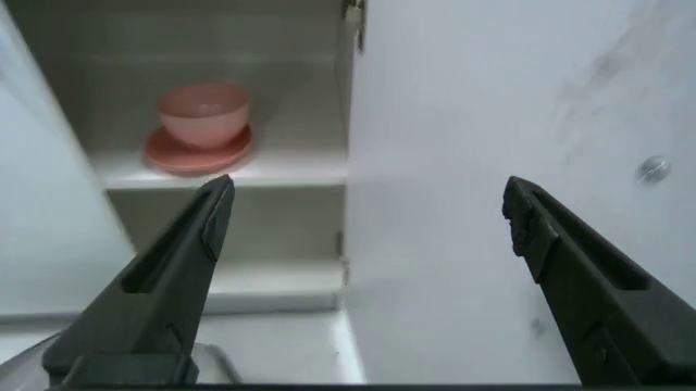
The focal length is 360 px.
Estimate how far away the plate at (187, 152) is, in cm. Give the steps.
True span ≈ 15.6 cm
Edges: (146, 153), (248, 151)
Span in pixels = sqrt((248 - 146)^2 + (153 - 151)^2) = 102 px
Distance = focal length * true span / span in pixels = 360 * 15.6 / 102 = 55.1 cm
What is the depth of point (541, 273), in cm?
10.0
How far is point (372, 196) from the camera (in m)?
0.443
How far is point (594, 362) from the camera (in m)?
0.079
